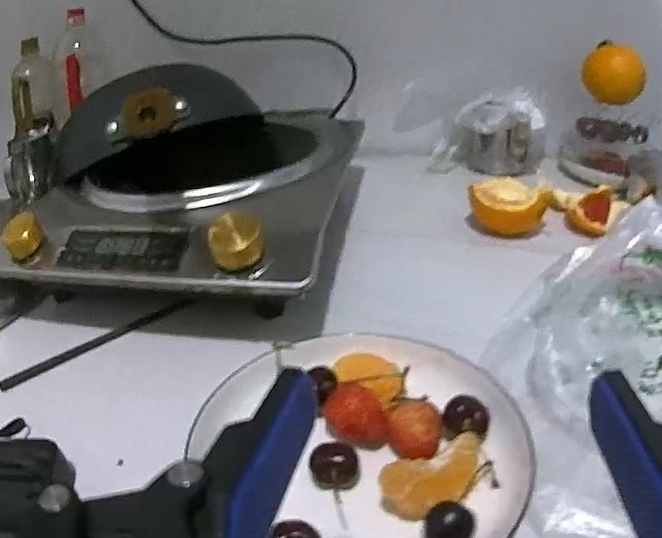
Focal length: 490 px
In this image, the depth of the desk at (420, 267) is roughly 45.7cm.
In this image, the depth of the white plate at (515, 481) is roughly 21.7cm.
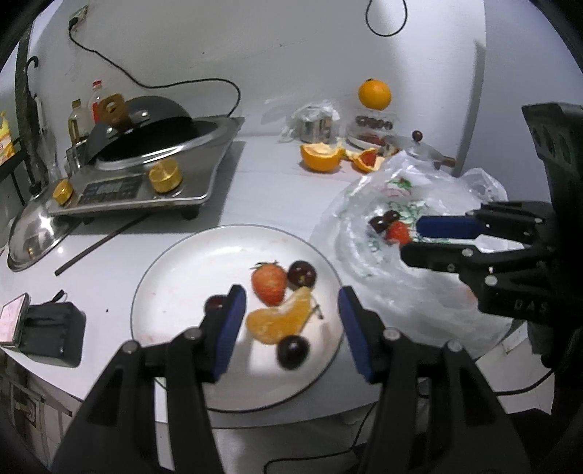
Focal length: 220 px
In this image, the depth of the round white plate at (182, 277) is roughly 20.7cm.
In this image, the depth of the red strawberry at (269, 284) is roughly 18.4cm.
